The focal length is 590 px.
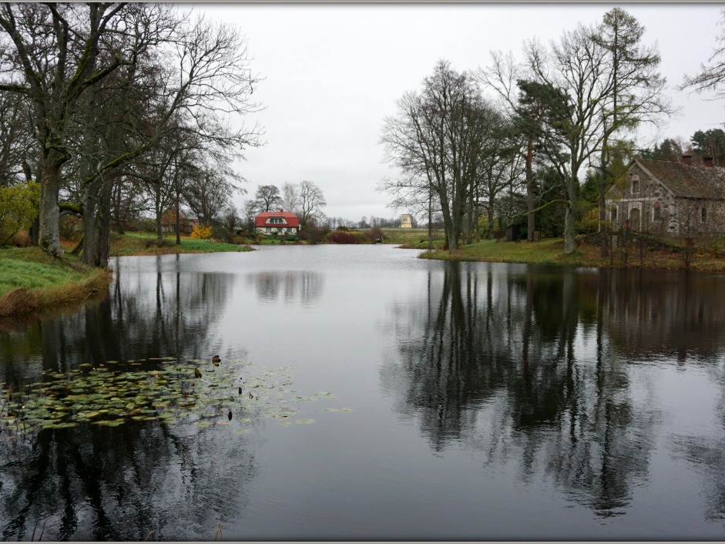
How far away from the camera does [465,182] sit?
4451 cm

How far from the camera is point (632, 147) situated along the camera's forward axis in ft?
110

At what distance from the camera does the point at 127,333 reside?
491 inches

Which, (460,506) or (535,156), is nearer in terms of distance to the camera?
(460,506)

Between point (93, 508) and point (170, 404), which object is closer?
point (93, 508)

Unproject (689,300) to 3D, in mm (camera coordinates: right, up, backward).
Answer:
(10037, -884, -17854)

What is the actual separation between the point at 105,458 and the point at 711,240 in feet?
118

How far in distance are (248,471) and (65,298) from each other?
13.4m

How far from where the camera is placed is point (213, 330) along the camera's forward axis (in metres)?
13.1

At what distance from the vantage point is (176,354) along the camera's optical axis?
1037 cm

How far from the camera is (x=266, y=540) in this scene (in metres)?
4.39

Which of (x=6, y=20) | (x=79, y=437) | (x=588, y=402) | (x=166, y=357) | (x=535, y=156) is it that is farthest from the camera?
(x=535, y=156)

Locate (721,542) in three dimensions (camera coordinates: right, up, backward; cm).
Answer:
(263, -198, -426)

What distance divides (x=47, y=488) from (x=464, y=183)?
1638 inches

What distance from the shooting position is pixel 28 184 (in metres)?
26.1

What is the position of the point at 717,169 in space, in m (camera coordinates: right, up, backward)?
(29.12, 8.37, -47.71)

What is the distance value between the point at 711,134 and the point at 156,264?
72.2 m

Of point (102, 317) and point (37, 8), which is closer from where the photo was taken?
point (102, 317)

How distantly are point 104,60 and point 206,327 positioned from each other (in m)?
13.3

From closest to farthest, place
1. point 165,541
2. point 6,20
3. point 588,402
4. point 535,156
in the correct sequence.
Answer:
point 165,541
point 588,402
point 6,20
point 535,156

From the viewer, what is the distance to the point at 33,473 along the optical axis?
17.7ft

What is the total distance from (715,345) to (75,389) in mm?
11161

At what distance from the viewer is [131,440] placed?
617 cm
